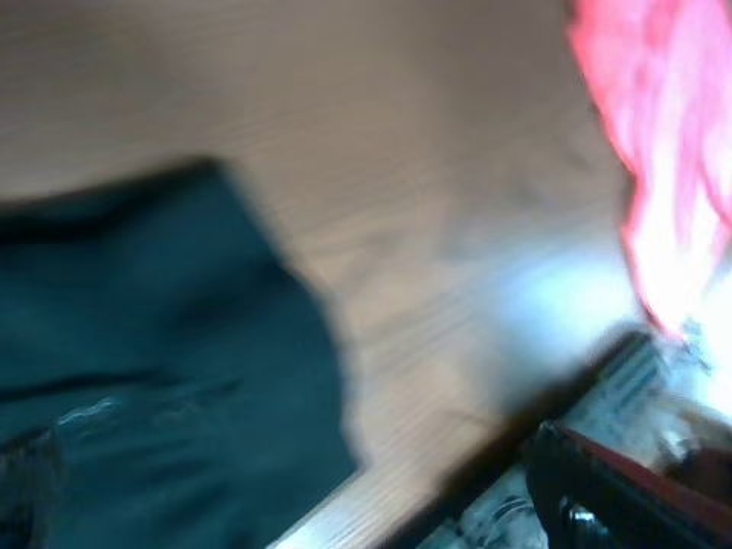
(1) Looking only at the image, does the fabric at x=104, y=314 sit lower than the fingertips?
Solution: No.
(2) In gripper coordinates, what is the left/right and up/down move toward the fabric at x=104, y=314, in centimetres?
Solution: Aligning the claw with the fabric at x=104, y=314 in the gripper frame takes 9.4 centimetres left and 5.3 centimetres down.
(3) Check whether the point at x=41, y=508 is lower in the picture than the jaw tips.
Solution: Yes.
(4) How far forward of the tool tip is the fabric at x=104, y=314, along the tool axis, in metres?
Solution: 0.140 metres in the pointing direction.
